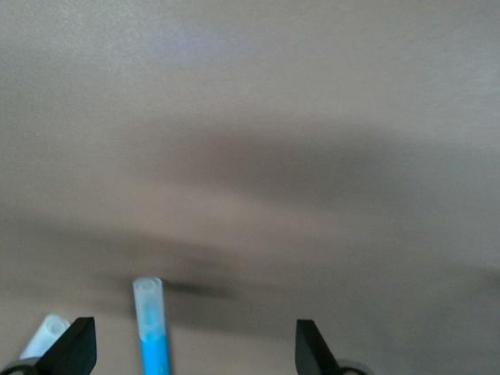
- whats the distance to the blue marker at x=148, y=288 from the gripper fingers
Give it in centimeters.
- 4.0 centimeters
